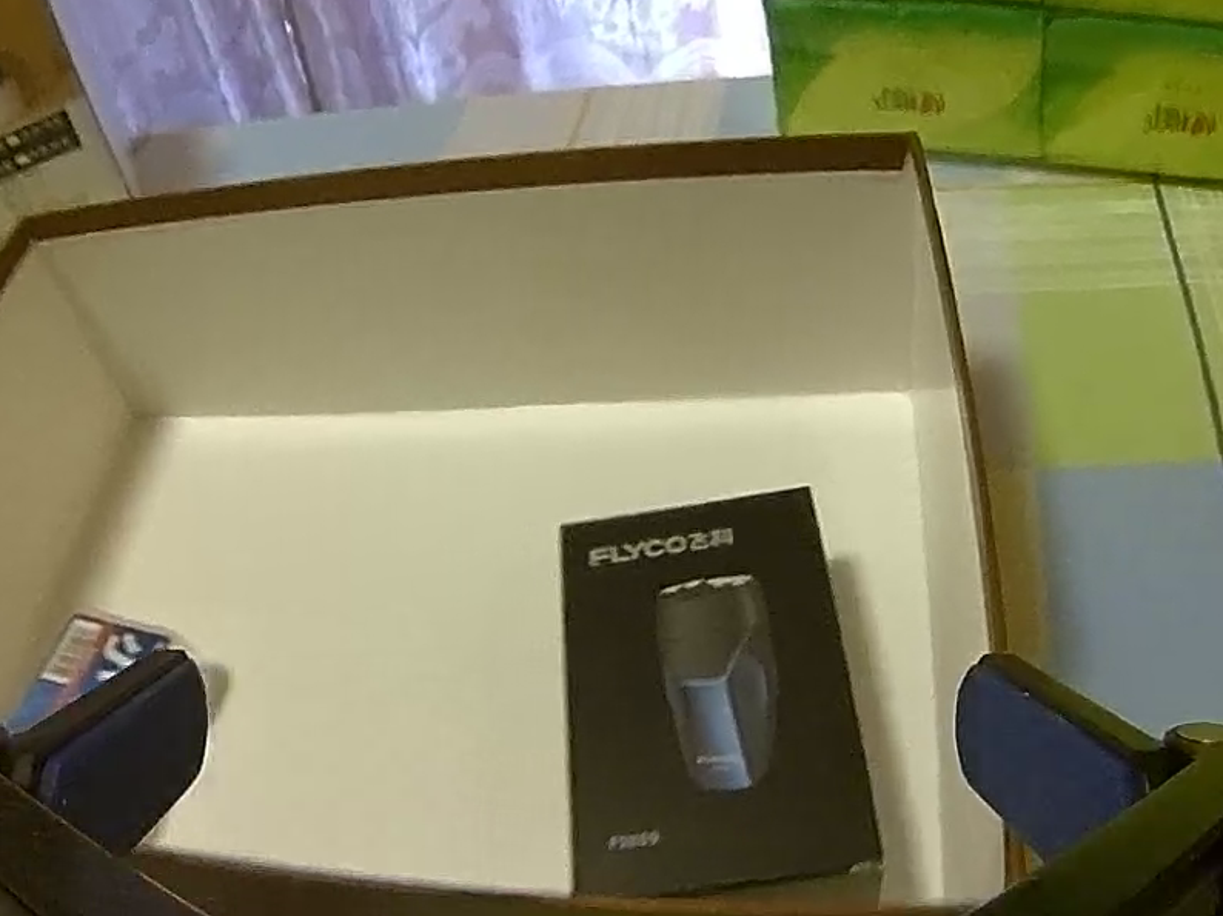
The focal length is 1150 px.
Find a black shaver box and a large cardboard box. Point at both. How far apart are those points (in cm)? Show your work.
Black shaver box: pixel (718, 762), depth ~ 28.3 cm
Large cardboard box: pixel (307, 428), depth ~ 46.2 cm
Difference in the image plane ~ 16.7 cm
Depth difference = 46.2 - 28.3 = 17.9 cm
Distance = sqrt(difference in the image plane**2 + depth difference**2) = sqrt(16.7**2 + 17.9**2) = 24.5 cm
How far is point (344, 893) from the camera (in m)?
0.206
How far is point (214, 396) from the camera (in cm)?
46.7
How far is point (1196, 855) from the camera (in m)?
0.068
